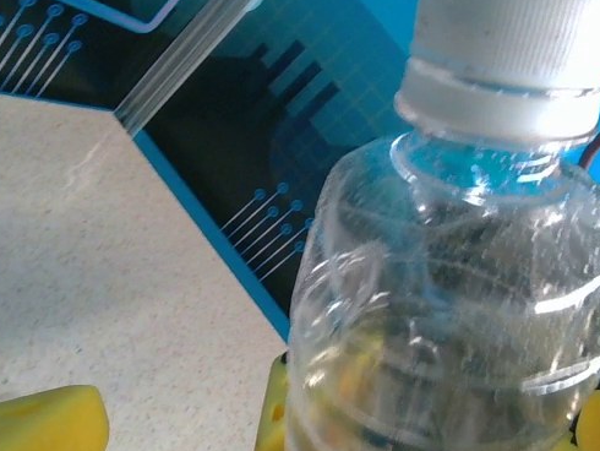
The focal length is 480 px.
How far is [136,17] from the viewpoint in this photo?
2.248 feet

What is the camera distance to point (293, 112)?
0.76 metres

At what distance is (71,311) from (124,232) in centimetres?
16.2

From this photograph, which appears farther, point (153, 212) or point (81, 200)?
point (153, 212)

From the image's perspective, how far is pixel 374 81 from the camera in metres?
0.71

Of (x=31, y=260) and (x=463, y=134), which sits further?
(x=31, y=260)

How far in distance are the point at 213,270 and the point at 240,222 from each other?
124 millimetres

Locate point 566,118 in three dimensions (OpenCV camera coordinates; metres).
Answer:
(0.041, -0.017, 0.071)

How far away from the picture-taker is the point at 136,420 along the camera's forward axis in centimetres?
45.2

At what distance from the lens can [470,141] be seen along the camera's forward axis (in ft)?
0.25

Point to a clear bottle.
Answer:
[457, 313]

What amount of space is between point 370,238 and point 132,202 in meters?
0.64

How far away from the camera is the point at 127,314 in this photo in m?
0.54

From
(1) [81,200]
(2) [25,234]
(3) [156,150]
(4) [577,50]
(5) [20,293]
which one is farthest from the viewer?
(3) [156,150]

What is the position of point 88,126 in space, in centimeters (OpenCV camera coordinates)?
(-30.8, -14.4, 72.3)

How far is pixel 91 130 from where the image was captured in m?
0.72

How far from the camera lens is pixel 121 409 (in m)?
0.45

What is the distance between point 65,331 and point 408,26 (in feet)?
1.92
